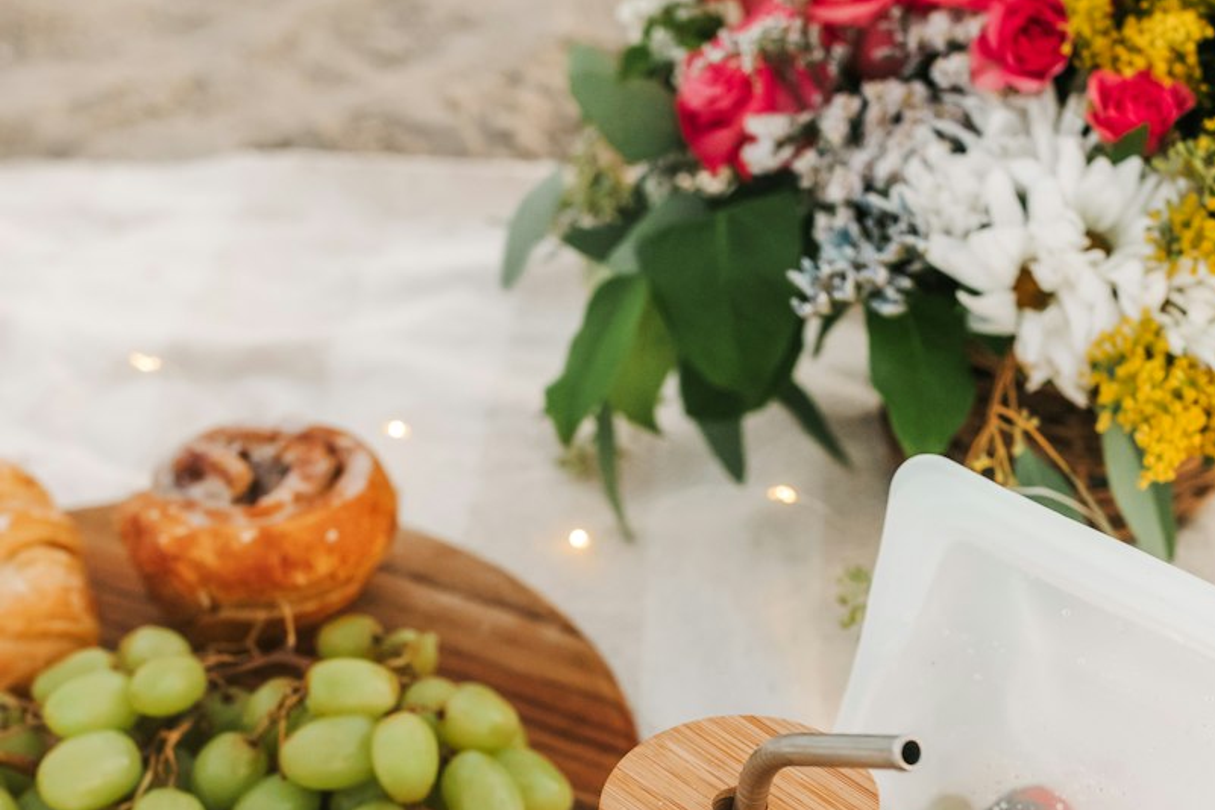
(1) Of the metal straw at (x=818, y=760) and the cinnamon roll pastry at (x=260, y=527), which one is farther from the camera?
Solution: The cinnamon roll pastry is more distant.
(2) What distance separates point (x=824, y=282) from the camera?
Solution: Close to 77.1 centimeters.
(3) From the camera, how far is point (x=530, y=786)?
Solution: Estimated at 72.2 centimeters.
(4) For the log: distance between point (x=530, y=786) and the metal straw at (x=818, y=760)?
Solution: Close to 18.7 centimeters.
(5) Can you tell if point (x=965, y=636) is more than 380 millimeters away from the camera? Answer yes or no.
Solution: Yes
